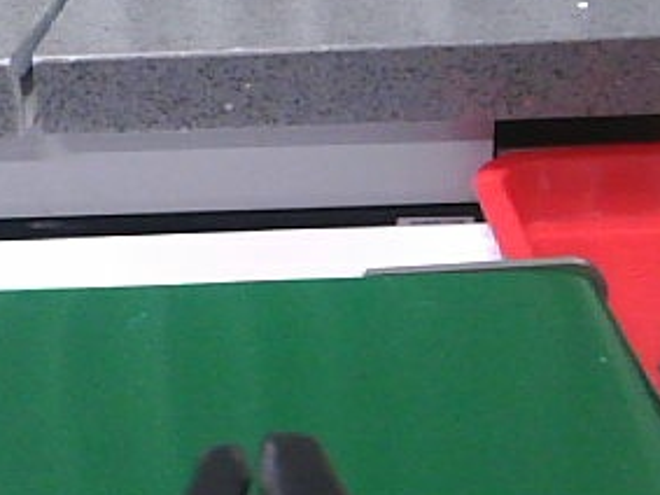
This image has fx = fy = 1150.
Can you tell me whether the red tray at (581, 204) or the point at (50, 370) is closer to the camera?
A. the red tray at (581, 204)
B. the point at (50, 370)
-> B
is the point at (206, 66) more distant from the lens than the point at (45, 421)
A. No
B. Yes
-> B
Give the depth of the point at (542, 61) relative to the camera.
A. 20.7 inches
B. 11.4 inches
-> A
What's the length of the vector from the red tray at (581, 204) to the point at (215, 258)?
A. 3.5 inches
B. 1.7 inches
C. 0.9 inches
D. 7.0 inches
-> D
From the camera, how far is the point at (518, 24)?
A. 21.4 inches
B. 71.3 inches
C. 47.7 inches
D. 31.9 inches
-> A
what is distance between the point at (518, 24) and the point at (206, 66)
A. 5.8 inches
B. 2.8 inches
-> A
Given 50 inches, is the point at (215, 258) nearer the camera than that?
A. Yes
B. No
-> A
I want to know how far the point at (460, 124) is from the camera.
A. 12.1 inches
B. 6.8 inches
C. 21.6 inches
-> C
